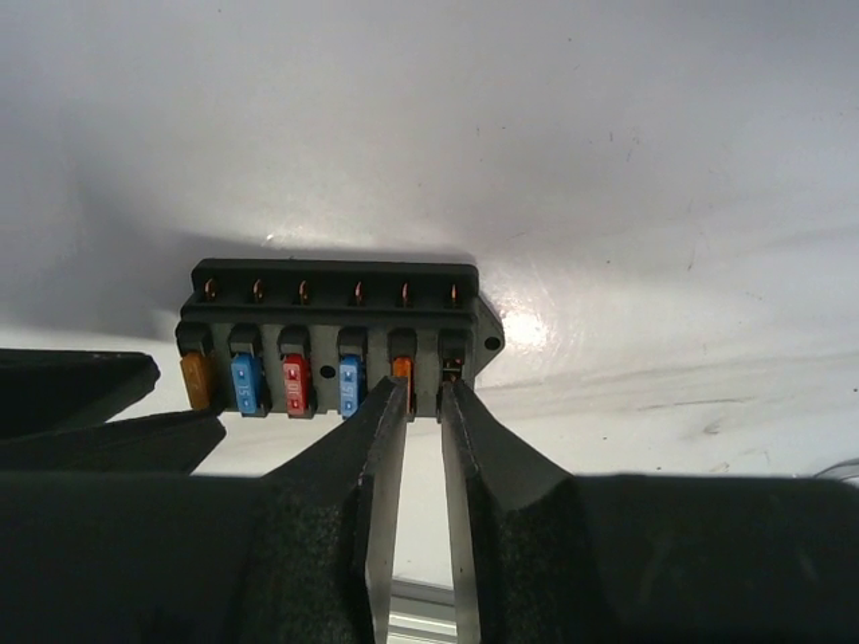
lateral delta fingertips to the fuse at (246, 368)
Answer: Best guess: 0.050 meters to the left.
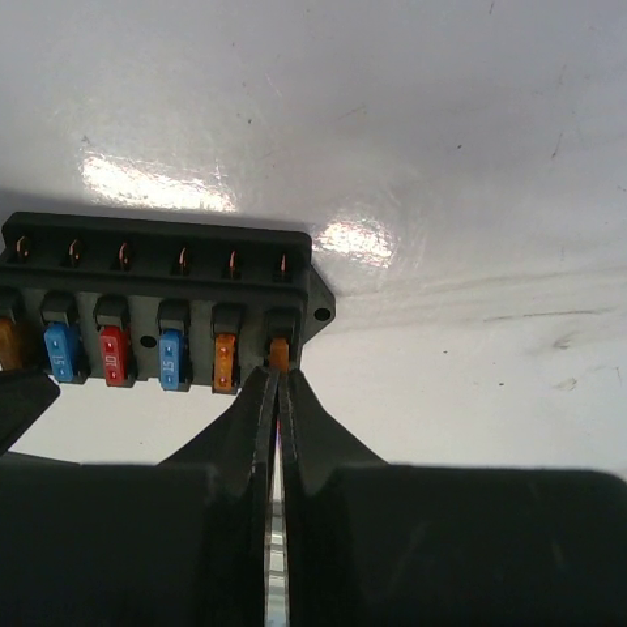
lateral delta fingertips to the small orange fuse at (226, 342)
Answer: Best guess: 0.012 meters to the left.
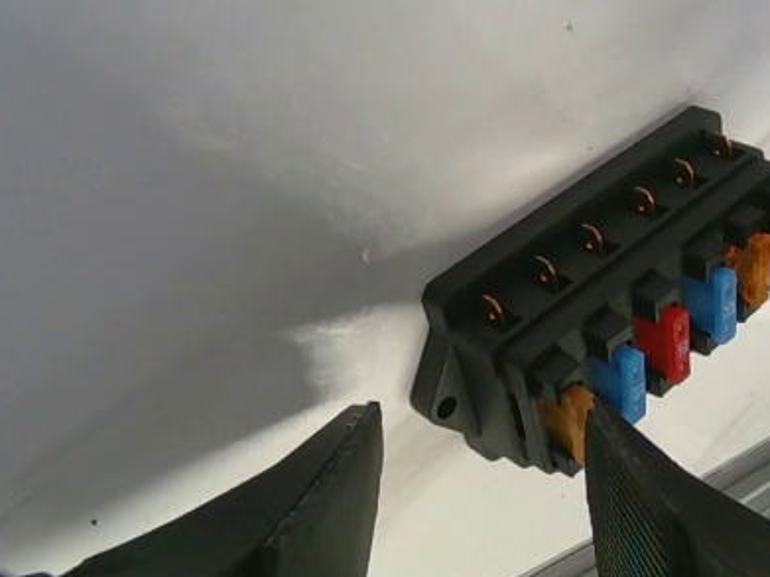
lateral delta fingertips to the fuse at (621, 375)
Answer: Best guess: 0.035 meters to the right.
